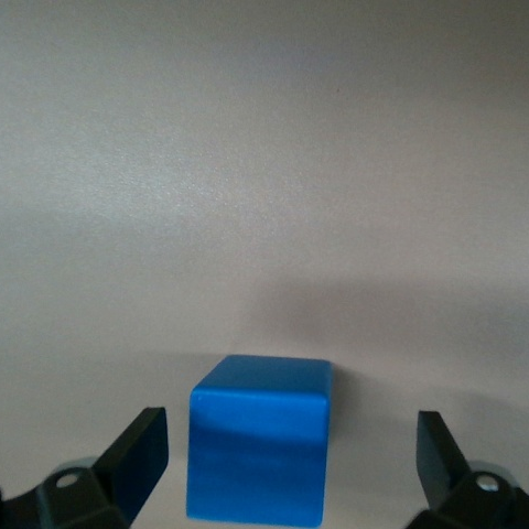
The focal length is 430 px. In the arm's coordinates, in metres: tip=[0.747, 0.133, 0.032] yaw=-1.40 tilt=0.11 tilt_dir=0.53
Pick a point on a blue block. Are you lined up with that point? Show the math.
Blue block: at (259, 452)
Where the gripper would land: (296, 421)
Gap right in the image ≈ -0.012 m
Gap up in the image ≈ -0.004 m
Image right, in the arm's axes = (cos(yaw), sin(yaw)) = (cos(-1.40), sin(-1.40)) = (0.170, -0.985)
Image up, in the arm's axes = (-sin(yaw), cos(yaw)) = (0.985, 0.170)
Move = gap right * image right + gap up * image up = -0.012 * (0.170, -0.985) + (-0.004) * (0.985, 0.170) = (-0.006, 0.011) m
Target = tip + move = (0.747, 0.133) + (-0.006, 0.011) = (0.741, 0.144) m
Distance to move = sqrt((-0.006)^2 + 0.011^2) = 0.013 m
Lined up (within 0.02 m)? 0.013 < 0.02, so yes
